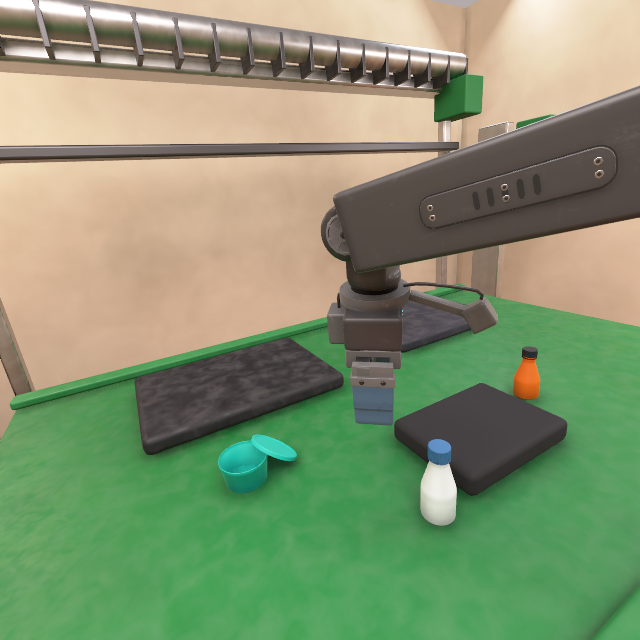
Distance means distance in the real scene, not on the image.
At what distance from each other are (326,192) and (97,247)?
1451 millimetres

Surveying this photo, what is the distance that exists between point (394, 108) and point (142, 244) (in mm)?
1979

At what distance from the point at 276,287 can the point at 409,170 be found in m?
2.283

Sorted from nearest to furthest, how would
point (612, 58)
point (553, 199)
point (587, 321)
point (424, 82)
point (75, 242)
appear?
1. point (553, 199)
2. point (587, 321)
3. point (424, 82)
4. point (75, 242)
5. point (612, 58)

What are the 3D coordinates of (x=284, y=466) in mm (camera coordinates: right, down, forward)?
(-76, 313, 768)

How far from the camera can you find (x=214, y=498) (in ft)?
2.295

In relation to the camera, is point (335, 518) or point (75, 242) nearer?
point (335, 518)

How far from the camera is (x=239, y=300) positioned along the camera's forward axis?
7.798ft

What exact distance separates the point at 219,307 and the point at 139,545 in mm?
1805

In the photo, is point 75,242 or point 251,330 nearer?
point 75,242

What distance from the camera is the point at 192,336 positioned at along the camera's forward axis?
2.284 metres

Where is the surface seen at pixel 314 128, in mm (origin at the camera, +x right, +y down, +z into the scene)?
(-36, -1251, 2346)

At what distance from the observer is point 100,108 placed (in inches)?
70.61

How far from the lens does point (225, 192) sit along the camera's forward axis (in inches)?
85.58

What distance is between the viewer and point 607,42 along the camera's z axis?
202.3cm

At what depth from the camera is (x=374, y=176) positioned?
8.695 feet

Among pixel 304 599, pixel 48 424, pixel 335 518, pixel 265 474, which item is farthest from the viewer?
pixel 48 424

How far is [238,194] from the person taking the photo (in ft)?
7.261

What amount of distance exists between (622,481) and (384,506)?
43.8 centimetres

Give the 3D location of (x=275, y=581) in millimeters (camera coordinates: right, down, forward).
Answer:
(-66, 390, 535)

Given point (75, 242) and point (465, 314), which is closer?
point (465, 314)

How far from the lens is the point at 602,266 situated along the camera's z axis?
2288 mm

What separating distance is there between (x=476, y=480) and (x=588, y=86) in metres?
2.618
